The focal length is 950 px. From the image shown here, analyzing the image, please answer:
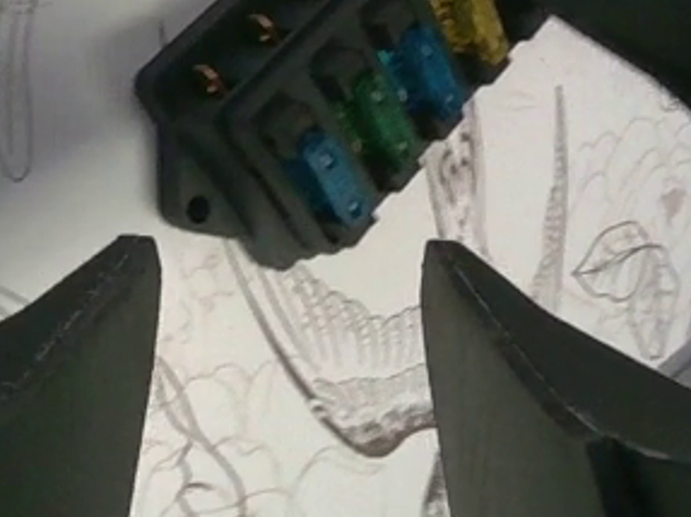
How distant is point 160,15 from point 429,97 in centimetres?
5.6

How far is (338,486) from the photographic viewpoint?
23.6 cm

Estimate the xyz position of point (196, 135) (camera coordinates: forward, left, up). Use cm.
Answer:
(16.9, 2.7, 2.2)

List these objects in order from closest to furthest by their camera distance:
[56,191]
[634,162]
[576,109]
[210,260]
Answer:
[56,191] → [210,260] → [576,109] → [634,162]

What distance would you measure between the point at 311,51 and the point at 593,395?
0.334ft

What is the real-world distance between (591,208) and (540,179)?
0.093 feet

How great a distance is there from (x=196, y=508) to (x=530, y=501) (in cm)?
13.4

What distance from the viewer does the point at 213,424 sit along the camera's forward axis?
20.5 centimetres

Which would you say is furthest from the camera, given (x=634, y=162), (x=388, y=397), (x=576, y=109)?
(x=634, y=162)

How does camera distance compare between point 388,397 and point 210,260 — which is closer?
point 210,260

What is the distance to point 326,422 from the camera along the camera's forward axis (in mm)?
229

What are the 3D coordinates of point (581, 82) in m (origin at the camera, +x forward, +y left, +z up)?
(0.270, -0.068, 0.051)

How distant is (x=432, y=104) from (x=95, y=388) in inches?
4.18

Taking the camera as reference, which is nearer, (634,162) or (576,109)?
(576,109)

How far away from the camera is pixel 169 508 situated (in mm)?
202

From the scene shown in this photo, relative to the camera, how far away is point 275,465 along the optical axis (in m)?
0.220

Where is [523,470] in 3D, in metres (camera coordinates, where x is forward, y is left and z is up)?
(0.088, -0.016, -0.019)

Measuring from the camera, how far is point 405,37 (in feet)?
0.598

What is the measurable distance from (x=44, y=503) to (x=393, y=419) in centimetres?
16.5

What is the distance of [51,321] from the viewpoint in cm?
10.3

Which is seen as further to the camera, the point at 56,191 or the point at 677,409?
the point at 56,191

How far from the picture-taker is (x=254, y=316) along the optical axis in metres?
0.206

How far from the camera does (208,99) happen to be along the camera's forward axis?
0.555ft
